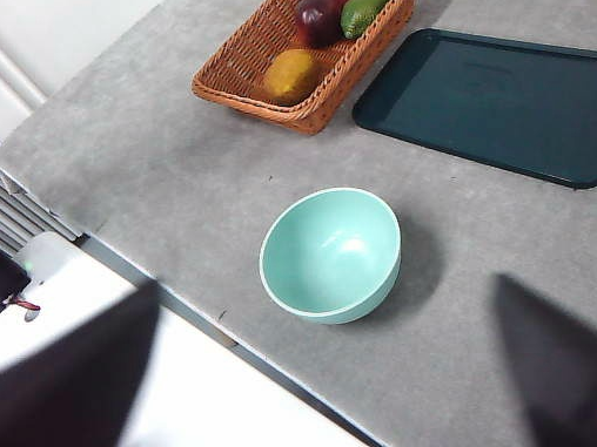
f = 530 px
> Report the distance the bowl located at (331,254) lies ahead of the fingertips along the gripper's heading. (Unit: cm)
Depth-wise, along the approach, the bowl located at (331,254) lies in front of the fingers by 31.4 cm.
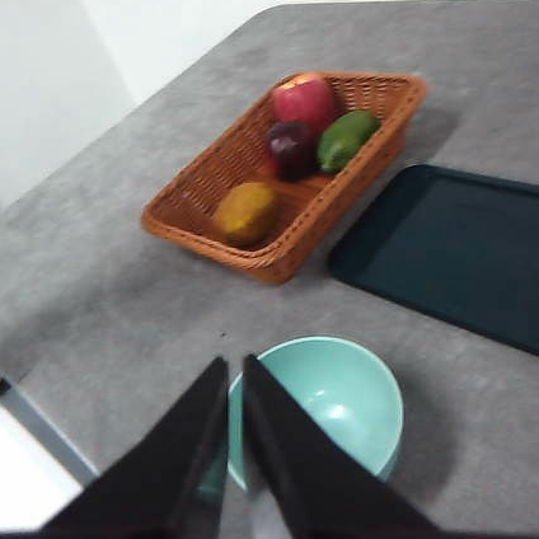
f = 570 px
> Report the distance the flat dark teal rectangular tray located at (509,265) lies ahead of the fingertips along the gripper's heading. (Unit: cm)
Depth-wise, along the approach, the flat dark teal rectangular tray located at (509,265) lies in front of the fingers by 31.6 cm.
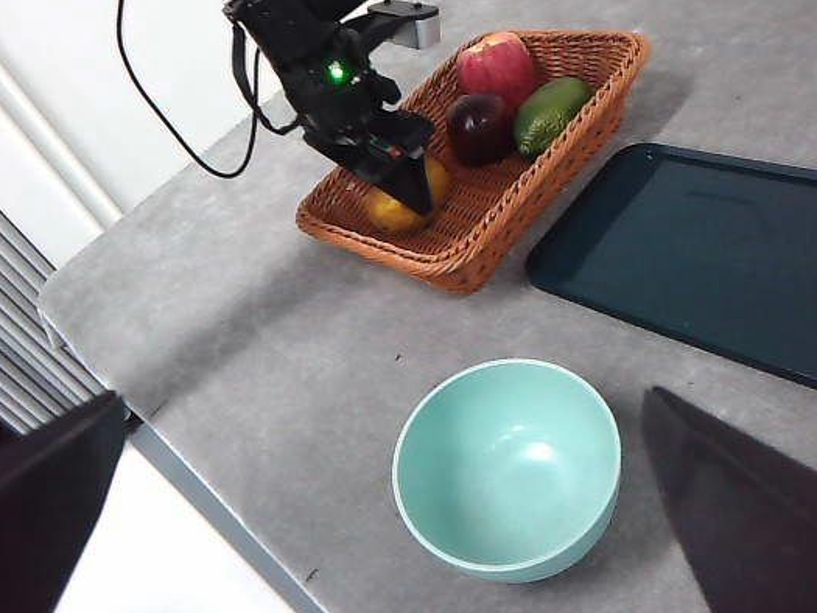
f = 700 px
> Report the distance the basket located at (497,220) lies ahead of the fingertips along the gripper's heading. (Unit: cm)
Depth-wise, along the approach, the basket located at (497,220) lies in front of the fingers by 35.8 cm.
